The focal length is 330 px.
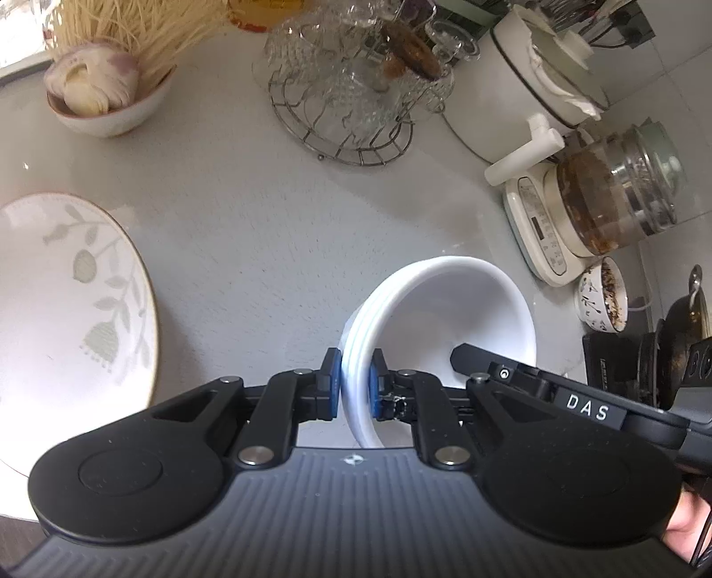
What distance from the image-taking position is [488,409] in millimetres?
77

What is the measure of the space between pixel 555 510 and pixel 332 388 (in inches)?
3.18

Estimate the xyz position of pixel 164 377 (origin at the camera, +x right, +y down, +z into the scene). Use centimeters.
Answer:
(-13.6, 7.0, 20.3)

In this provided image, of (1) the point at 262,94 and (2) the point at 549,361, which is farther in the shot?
(2) the point at 549,361

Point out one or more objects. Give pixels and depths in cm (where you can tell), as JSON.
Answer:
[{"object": "white bowls", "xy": [445, 311], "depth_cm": 19.3}, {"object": "flowered plate", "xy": [67, 289]}]

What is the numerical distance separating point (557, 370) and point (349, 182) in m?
0.375

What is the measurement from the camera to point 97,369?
167mm

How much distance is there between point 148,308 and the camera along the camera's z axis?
168 mm

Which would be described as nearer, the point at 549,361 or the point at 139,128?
the point at 139,128

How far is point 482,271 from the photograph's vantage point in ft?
0.549

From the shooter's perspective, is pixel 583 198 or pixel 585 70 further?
pixel 583 198

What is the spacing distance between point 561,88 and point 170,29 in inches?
14.74

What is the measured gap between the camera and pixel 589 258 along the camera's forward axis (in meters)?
0.423

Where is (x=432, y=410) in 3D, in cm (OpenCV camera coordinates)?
(2.0, 3.3, 7.9)

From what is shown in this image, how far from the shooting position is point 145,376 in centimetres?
16.3

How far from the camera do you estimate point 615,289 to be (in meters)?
0.447

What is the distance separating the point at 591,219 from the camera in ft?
1.167

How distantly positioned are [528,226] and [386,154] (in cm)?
19.6
